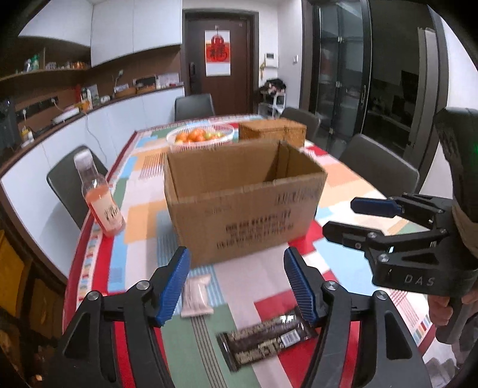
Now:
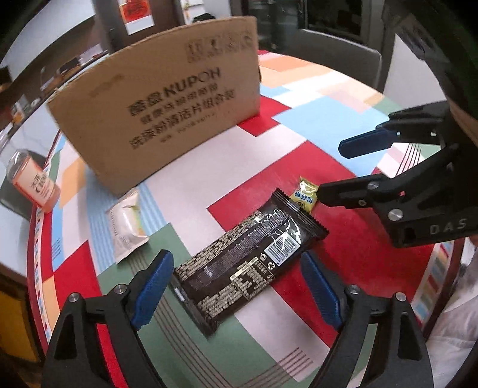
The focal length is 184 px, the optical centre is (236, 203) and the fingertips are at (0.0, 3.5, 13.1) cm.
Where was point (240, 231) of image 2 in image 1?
[271, 323]
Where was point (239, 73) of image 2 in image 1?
[302, 213]
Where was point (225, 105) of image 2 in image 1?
[285, 232]
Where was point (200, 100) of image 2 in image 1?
[271, 228]
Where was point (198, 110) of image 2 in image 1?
[267, 234]
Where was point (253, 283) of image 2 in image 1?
[269, 352]
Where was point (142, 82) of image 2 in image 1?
[241, 213]
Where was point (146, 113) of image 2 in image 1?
[235, 231]
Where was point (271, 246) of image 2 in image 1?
[285, 336]
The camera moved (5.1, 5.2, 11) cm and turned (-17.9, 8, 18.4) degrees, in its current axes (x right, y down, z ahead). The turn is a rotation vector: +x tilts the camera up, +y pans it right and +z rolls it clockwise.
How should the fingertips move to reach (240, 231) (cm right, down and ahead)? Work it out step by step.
Same point in image 1: (271, 323)
Lens distortion: too large to triangulate
Depth by eye: about 14.4 cm
Right of the camera = (x - centre x) * depth / focal length = (240 - 236) * 14.4 / 184 = 0.3 cm
Down from the camera = (y - centre y) * depth / focal length = (231 - 203) * 14.4 / 184 = 2.2 cm
From the fingertips = (right, down, depth) - fingertips = (0.3, 2.2, 14.4) - (0.0, 3.5, 13.1) = (0.3, -1.3, 1.3) cm
Between the fingers? no
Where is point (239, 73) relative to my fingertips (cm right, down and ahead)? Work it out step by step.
Same point in image 1: (302, 213)
Lens distortion: too large to triangulate
Depth by eye: about 17.7 cm
Right of the camera: about 0.3 cm
Down from the camera: about -15.3 cm
From the fingertips = (right, down, depth) - fingertips = (0.3, -15.3, 17.7) - (0.0, 3.5, 13.1) = (0.3, -18.8, 4.6) cm
Between the fingers? no
